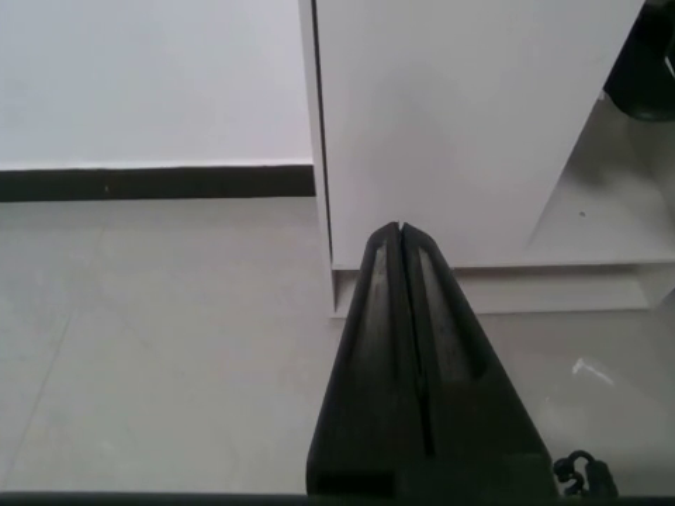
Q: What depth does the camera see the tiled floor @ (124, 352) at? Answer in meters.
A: 0.575m
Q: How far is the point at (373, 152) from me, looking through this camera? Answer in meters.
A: 0.371m
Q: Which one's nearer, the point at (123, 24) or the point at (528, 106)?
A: the point at (528, 106)
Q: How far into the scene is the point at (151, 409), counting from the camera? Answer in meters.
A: 0.535m
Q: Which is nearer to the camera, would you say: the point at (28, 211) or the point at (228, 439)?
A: the point at (228, 439)
